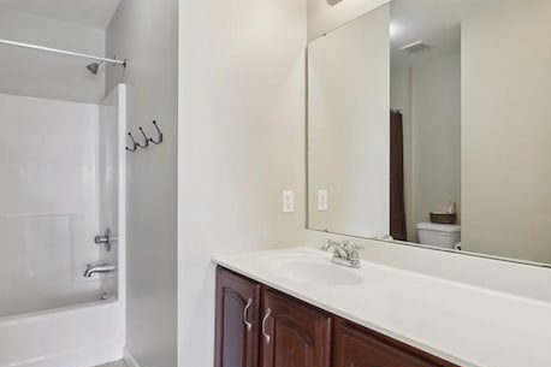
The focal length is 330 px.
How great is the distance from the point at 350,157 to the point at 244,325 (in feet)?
3.22

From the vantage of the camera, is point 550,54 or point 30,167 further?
point 30,167

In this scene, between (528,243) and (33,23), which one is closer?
(528,243)

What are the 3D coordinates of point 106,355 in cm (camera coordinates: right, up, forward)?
(-115, -117, 223)

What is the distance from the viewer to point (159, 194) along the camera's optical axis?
173 cm

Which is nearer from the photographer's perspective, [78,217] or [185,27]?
[185,27]

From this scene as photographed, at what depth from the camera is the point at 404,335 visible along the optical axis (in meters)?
0.79

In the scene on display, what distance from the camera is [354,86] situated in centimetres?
177

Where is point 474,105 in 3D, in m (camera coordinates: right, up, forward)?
(0.75, 0.29, 1.28)

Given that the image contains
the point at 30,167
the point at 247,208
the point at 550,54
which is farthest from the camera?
the point at 30,167

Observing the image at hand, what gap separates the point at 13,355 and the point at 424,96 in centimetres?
266

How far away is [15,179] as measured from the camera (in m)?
2.59

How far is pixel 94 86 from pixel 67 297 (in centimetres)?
183

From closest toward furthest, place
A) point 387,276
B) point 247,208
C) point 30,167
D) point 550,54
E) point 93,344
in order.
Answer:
point 550,54, point 387,276, point 247,208, point 93,344, point 30,167

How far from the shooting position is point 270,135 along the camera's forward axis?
182 cm

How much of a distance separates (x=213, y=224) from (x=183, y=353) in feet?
2.01

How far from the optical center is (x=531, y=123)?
3.68ft

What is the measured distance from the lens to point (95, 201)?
288 cm

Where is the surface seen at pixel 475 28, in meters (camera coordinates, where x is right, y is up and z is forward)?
(0.75, 0.58, 1.29)

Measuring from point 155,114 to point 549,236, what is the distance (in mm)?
1758

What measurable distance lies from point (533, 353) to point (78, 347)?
2.43 m

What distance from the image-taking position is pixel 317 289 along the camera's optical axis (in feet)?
3.73

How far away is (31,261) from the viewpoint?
2575 millimetres
